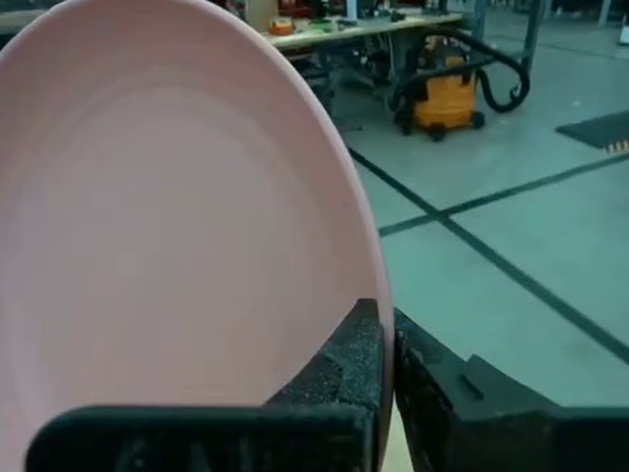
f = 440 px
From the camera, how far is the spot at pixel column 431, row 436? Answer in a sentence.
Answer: The depth of the spot at pixel column 431, row 436 is 66 mm.
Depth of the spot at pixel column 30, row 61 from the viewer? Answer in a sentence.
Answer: The scene depth at the spot at pixel column 30, row 61 is 148 mm.
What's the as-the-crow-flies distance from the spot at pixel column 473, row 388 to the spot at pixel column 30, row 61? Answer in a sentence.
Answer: In the real scene, the spot at pixel column 473, row 388 and the spot at pixel column 30, row 61 are separated by 166 mm, point to point.
